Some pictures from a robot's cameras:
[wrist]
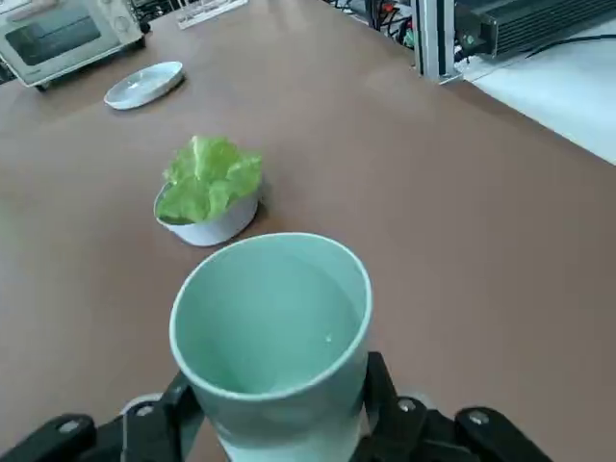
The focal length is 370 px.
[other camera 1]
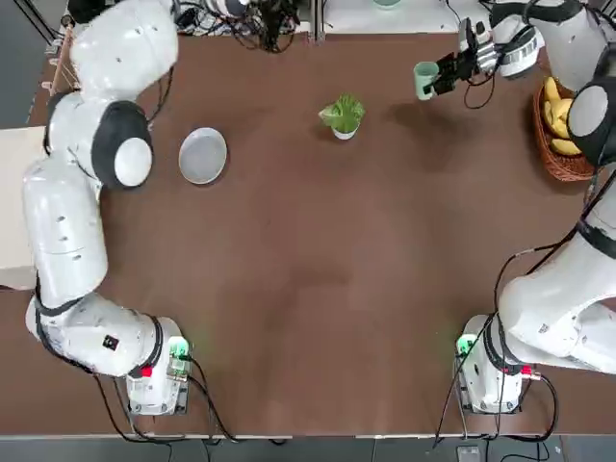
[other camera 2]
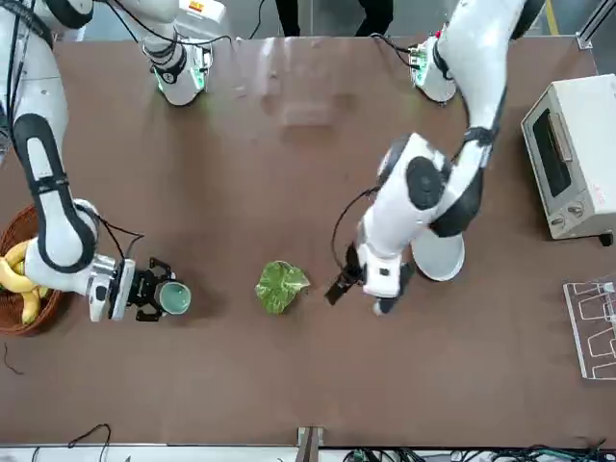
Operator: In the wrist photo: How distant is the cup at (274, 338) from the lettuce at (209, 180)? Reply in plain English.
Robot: Straight line: 27.6 centimetres.
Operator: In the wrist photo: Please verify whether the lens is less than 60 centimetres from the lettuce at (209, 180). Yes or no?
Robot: Yes.
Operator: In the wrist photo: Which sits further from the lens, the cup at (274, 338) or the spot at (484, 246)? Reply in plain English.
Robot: The spot at (484, 246) is further.
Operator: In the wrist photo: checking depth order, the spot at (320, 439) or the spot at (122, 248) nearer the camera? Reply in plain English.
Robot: Looks like the spot at (320, 439).
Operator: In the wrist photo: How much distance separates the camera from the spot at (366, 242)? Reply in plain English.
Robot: The depth is 35.8 centimetres.
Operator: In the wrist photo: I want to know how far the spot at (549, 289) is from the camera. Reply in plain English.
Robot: Depth: 27.7 centimetres.
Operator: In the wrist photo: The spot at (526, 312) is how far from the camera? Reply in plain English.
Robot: Roughly 27.0 centimetres from the viewpoint.
